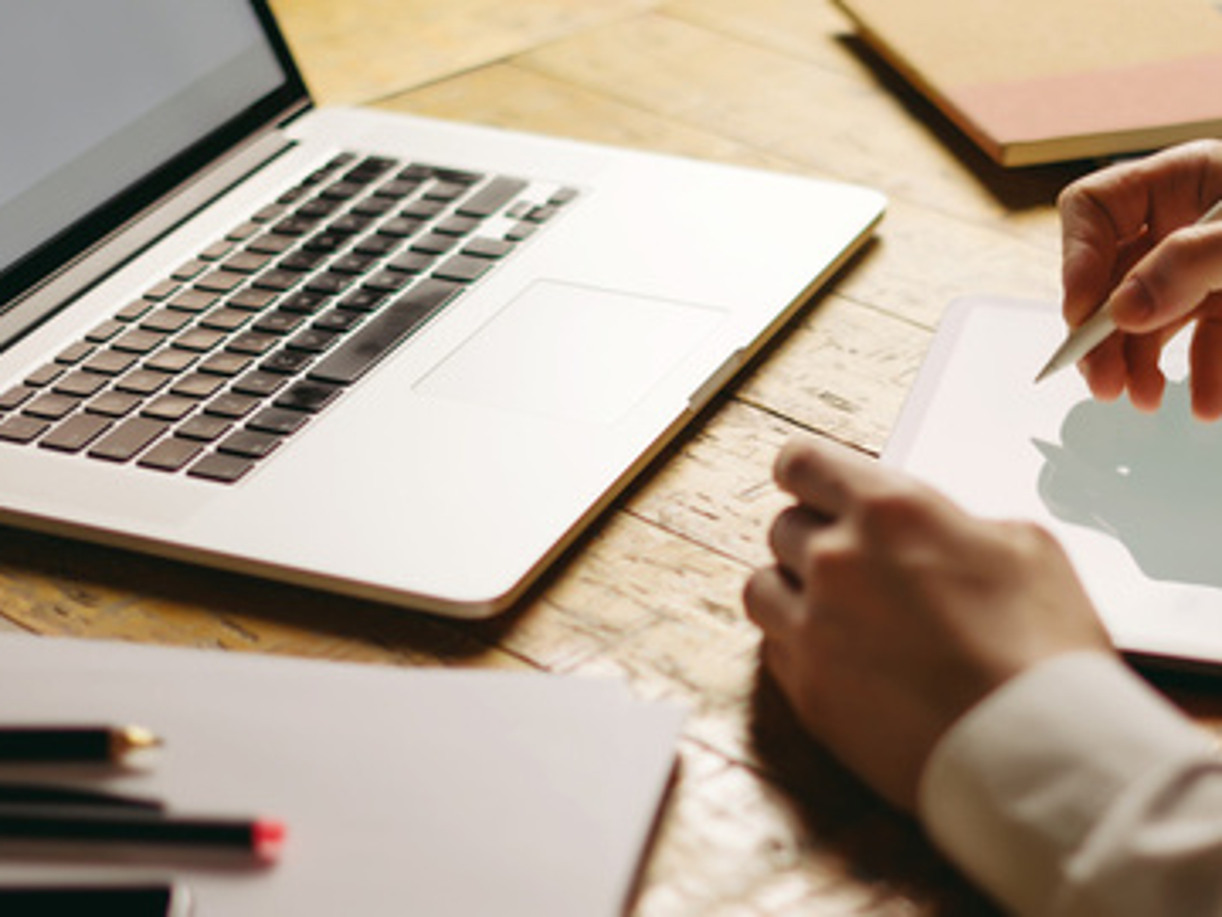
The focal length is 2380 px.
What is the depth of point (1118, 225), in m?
0.819
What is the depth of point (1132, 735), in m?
0.609
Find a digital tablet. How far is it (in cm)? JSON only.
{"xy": [1203, 497], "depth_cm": 73.0}
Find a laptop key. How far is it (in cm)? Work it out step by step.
Location: (381, 334)
Edge pixels: (313, 409), (456, 283)
Size in pixels = √((456 - 313)² + (409 - 283)²) = 191 px
Actual size ≈ 6.3 cm
Distance = focal length × actual size / size in pixels = 2380 × 6.3 / 191 = 78.5 cm
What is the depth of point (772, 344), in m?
0.826
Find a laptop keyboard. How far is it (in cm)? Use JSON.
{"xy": [273, 317], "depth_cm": 79.6}
